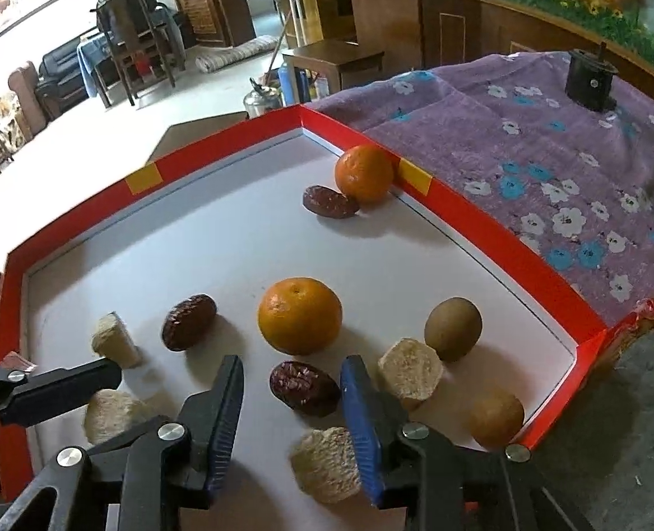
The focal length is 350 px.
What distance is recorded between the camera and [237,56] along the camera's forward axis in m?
2.663

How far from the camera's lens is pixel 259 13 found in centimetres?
321.1

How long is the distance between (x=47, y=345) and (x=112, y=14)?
289.5 centimetres

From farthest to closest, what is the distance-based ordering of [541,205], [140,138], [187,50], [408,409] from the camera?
[187,50]
[140,138]
[541,205]
[408,409]

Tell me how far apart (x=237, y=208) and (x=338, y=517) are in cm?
18.2

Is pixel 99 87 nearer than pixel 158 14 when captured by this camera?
No

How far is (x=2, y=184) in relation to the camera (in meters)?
2.101

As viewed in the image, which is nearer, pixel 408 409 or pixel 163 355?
pixel 408 409

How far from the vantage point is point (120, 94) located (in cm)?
265.5

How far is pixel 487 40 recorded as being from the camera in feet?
3.423

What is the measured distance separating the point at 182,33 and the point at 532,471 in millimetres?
4604

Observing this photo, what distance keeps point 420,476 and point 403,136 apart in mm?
251

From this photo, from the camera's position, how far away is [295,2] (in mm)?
1561

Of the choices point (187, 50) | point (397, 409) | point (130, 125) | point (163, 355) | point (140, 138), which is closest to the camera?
point (397, 409)

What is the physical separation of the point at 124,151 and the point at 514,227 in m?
2.260

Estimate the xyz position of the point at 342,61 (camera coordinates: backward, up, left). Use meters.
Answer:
(-1.125, 0.757, -0.077)

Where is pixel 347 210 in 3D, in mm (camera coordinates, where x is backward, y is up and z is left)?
(-193, 31, -12)

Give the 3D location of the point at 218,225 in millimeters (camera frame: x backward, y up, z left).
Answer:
(-204, 25, 66)

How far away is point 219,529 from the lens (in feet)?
0.321

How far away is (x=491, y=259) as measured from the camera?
16.7 centimetres

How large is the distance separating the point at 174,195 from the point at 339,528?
22.9 centimetres

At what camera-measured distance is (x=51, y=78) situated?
2.631 m

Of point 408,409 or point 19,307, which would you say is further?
point 19,307
